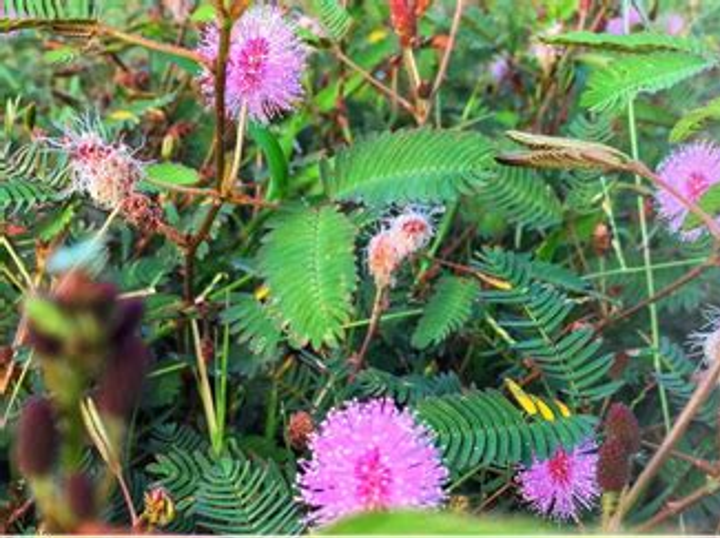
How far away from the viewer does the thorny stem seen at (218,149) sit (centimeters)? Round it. 31 cm or so.
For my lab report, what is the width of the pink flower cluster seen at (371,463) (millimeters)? About 19 mm, judging by the image.
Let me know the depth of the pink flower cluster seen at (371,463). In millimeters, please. That's 287 mm.
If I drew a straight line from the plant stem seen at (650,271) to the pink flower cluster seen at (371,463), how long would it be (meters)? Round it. Approximately 0.07 m.
